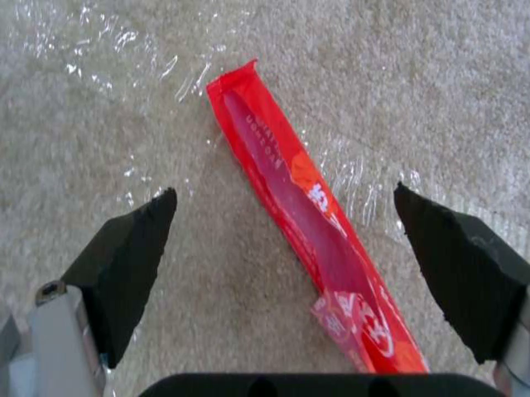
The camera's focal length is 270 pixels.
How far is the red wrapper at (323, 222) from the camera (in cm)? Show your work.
Actual size ≈ 3.6 cm
Opposite edges: (289, 241), (344, 212)
Size in the image = √((344 − 289)² + (241 − 212)²) = 62 px
Distance = focal length × actual size ÷ size in the image = 270 × 3.6 ÷ 62 = 15.7 cm
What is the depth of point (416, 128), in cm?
20.1
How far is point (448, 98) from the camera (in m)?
0.21
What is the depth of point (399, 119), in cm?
20.0
